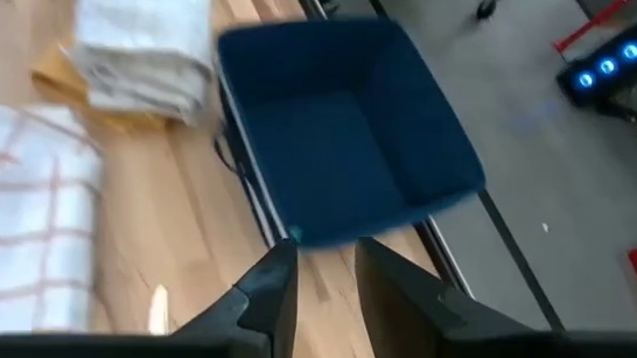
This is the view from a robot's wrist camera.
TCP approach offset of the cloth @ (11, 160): 284 millimeters
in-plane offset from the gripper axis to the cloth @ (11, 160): 303 millimeters to the left / 49 millimeters down
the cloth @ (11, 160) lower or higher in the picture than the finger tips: higher
